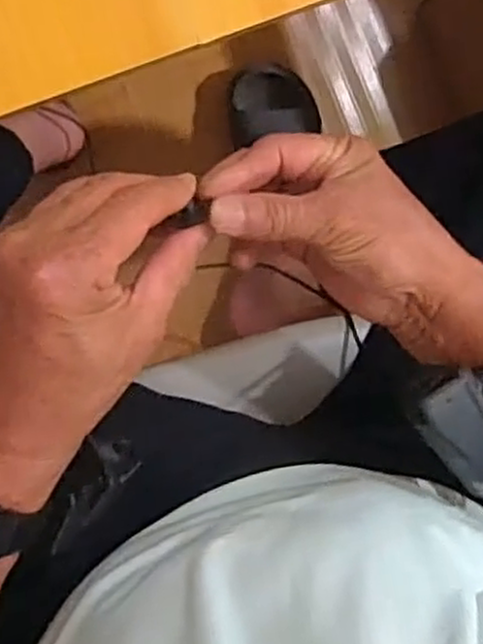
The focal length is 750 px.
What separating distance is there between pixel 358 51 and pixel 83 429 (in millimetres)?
756

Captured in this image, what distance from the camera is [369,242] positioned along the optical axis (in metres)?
0.352

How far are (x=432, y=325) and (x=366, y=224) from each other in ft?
0.209

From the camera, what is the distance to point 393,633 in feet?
0.976

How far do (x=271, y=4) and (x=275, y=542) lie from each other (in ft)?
0.996

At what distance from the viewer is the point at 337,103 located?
37.23 inches

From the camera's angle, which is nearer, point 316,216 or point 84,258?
point 84,258

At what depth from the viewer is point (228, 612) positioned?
12.37 inches

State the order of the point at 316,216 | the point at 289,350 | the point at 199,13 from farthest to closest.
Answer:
the point at 289,350, the point at 199,13, the point at 316,216

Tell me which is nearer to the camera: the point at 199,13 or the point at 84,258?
the point at 84,258

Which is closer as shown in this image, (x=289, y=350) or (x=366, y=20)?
(x=289, y=350)

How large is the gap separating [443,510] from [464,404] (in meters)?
0.066

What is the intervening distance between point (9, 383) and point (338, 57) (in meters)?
0.751

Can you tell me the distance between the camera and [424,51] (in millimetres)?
907

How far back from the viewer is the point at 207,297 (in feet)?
3.106

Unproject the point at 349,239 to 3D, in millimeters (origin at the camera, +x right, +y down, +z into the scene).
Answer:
(51, -40, 352)

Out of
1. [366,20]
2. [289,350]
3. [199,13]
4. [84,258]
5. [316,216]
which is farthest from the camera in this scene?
[366,20]

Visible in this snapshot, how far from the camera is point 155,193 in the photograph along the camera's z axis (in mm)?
333

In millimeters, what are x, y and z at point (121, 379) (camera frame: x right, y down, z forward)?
(-52, 23, 333)

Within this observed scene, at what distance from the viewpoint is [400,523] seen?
0.362m

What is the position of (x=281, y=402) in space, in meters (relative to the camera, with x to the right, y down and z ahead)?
(0.030, 0.057, 0.570)

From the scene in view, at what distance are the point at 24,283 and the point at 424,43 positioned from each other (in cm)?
75.7

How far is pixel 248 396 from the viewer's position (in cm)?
57.8
